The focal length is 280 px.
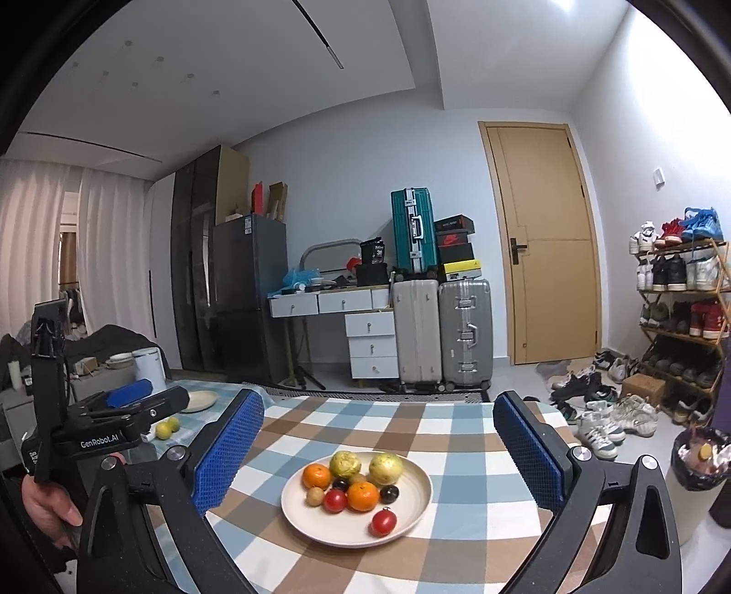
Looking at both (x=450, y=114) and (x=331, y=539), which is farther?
(x=450, y=114)

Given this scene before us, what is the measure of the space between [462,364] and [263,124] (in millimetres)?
3120

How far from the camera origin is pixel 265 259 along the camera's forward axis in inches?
89.62

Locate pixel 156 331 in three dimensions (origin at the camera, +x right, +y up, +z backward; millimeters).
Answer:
(-2825, -206, -2733)

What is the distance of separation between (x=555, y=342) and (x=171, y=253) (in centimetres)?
425.1

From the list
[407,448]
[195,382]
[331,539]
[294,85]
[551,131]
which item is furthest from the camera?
[551,131]

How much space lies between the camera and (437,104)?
224.2 centimetres

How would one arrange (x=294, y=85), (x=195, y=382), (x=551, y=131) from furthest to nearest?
(x=551, y=131) > (x=294, y=85) > (x=195, y=382)

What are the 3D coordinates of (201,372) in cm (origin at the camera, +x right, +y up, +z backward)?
(-196.4, -62.5, -261.8)

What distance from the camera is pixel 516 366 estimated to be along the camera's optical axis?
235.8 centimetres

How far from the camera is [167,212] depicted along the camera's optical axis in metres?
2.529

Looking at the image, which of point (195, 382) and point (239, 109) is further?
point (239, 109)

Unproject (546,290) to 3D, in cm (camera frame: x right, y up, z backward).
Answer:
(156.0, 23.1, -227.3)

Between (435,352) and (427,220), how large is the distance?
95.1 centimetres

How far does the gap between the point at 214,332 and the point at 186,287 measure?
653mm

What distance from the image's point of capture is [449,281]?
1930 millimetres

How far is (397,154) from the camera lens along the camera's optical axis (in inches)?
94.02

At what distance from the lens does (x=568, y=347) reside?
89.11 inches

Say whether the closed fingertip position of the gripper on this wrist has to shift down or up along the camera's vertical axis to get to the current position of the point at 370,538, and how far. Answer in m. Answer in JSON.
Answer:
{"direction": "down", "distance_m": 0.221}

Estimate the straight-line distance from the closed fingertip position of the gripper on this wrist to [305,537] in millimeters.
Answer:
276

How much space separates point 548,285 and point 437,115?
1.997 metres

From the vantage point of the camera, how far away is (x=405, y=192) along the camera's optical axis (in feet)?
6.293

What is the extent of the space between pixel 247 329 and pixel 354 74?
254.6 cm

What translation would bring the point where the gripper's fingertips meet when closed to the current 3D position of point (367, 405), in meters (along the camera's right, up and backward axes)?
(-0.030, -0.188, -0.549)

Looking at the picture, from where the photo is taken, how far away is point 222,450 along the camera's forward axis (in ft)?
0.235

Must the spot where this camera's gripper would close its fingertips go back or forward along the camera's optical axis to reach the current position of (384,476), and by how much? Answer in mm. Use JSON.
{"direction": "forward", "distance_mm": 208}

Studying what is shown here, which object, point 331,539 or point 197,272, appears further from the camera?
point 197,272
